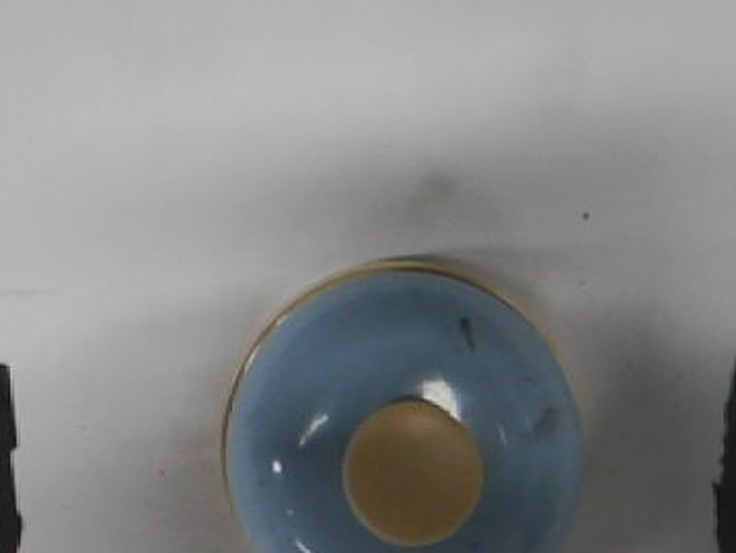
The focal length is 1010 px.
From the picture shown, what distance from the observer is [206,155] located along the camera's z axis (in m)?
0.193

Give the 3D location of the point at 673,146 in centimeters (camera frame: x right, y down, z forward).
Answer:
(5.8, -2.5, 19.2)

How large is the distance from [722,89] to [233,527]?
124mm

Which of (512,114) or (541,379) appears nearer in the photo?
(541,379)

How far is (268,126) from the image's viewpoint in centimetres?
19.4

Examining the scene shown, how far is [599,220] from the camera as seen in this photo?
0.628 ft

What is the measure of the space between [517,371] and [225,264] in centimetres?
6.3

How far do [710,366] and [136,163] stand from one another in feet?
0.376

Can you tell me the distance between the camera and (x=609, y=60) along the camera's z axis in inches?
7.59

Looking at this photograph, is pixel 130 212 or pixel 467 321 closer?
pixel 467 321

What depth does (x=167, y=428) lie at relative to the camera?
0.627 feet

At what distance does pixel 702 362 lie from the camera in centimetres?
19.0

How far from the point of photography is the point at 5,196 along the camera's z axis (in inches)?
7.61

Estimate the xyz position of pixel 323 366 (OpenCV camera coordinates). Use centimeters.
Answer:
(-0.7, 1.4, 15.9)

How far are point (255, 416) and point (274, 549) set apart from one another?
2.0cm

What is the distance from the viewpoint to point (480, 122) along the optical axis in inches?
7.59

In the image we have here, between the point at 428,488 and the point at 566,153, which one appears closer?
the point at 428,488

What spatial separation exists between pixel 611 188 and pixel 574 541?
0.066m

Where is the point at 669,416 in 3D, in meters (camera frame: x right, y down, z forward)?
(0.056, 0.026, 0.189)

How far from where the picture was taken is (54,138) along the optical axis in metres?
0.194
